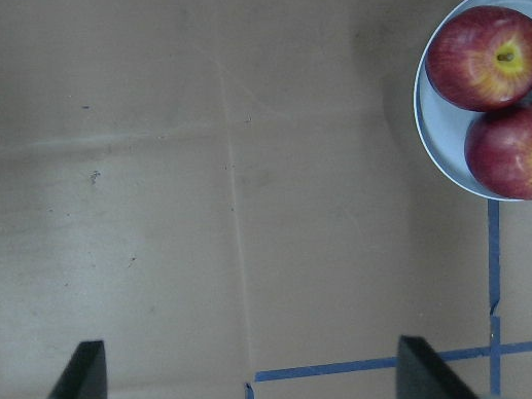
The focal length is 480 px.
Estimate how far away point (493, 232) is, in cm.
43.7
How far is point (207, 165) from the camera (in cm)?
42.5
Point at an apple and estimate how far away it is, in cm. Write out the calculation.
Position in the image: (484, 53)
Edges: (483, 6), (483, 111)
Span in pixels = 111 - 6 = 105 px
Actual span ≈ 7.7 cm
Depth = focal length × actual span / span in pixels = 480 × 7.7 / 105 = 35.2 cm
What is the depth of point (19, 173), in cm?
42.4
